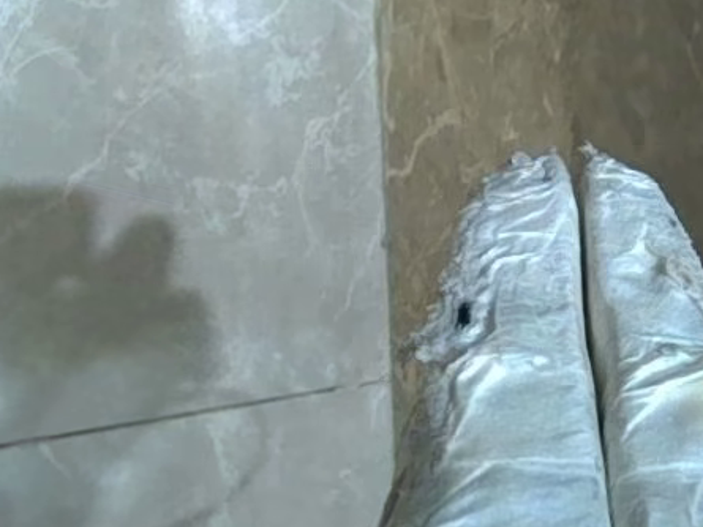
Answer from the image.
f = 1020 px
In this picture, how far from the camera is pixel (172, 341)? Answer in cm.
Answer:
60.7 cm
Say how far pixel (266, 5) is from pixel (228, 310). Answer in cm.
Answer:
18.3 cm
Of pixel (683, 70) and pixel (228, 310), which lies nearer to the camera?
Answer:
pixel (683, 70)
